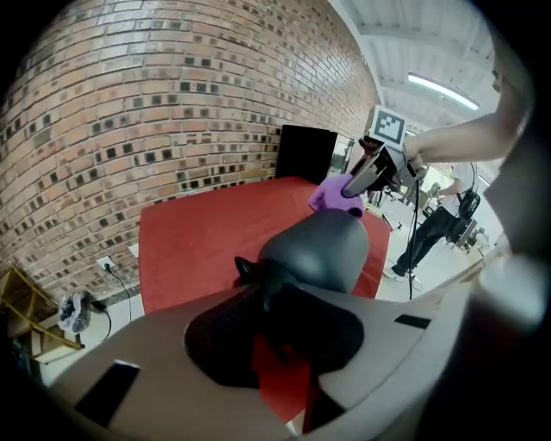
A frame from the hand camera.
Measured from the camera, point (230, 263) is twenty-four centimetres away.
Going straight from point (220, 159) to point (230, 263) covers sixty-three centimetres.
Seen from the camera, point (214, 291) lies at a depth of nineteen centimetres.
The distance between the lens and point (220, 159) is sixty-seven centimetres.
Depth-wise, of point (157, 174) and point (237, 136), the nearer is point (157, 174).
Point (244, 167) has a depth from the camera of eighty centimetres.
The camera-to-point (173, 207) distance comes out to thirty-six centimetres.
